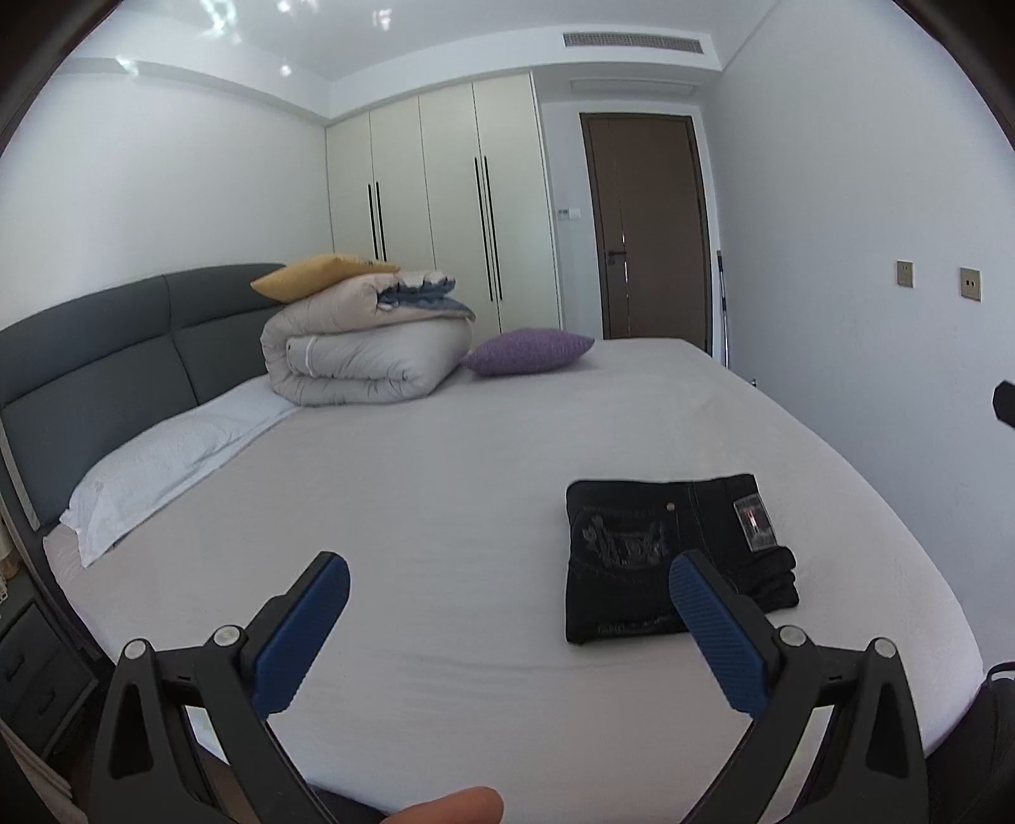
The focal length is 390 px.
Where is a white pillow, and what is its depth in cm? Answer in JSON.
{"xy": [181, 450], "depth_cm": 88.2}
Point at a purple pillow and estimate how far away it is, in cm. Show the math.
Position in the image: (523, 350)
Edge pixels: (467, 354), (590, 347)
Size in pixels = √((590 − 467)² + (354 − 347)²) = 123 px
True size ≈ 38.9 cm
Depth = focal length × true size ÷ size in pixels = 390 × 38.9 ÷ 123 = 123.3 cm
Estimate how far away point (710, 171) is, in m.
2.007
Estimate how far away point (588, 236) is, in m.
2.432
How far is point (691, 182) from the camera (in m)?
2.086
